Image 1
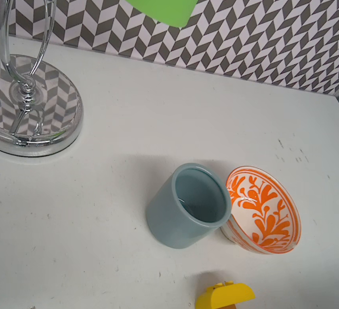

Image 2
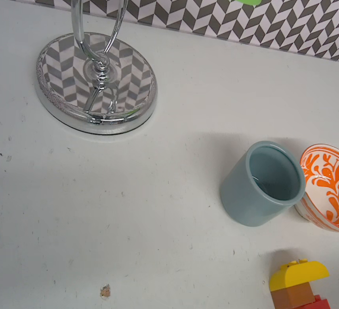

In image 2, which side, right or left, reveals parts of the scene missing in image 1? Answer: left
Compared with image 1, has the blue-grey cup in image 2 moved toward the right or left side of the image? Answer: right
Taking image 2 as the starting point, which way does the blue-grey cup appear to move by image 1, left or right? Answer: left
